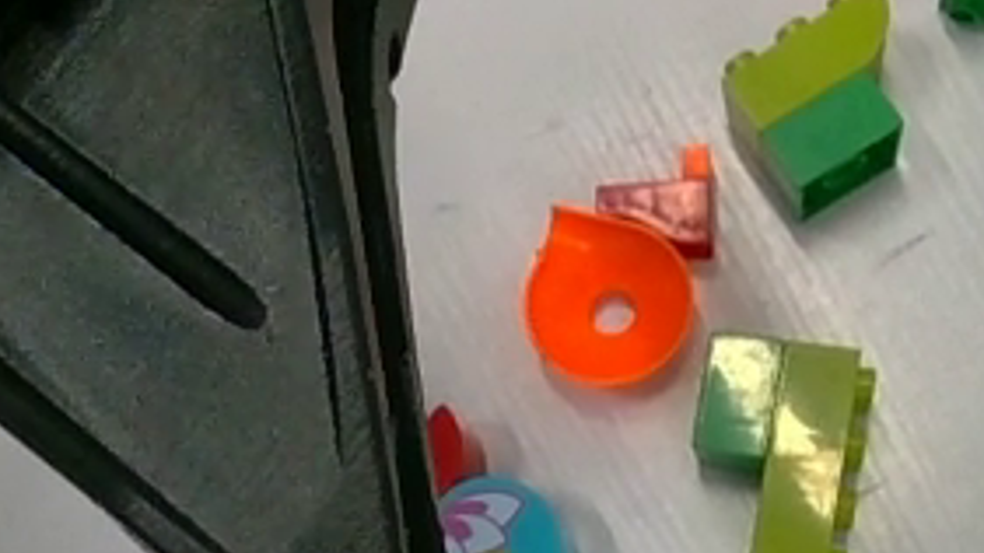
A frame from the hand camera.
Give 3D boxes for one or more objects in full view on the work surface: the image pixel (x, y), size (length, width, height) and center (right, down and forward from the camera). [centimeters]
green toy block: [824, 152], [3.7, 2.5, 3.1], [9.0, -3.1, 39.3] cm

